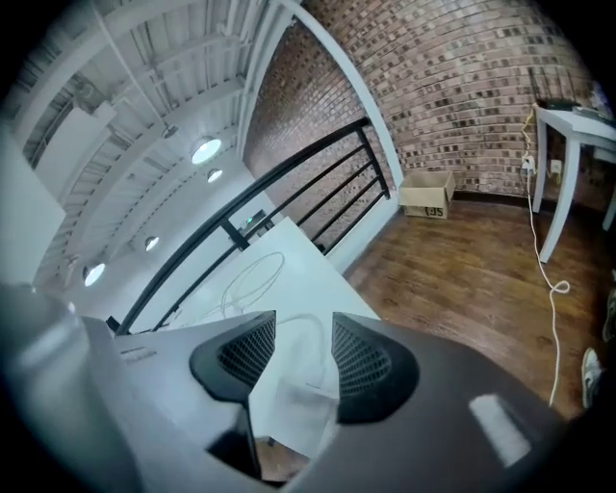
estimated depth of pixel (233, 183) = 4.90 metres
pixel (185, 162) depth = 2.82 metres
estimated depth of pixel (373, 197) = 1.72 metres
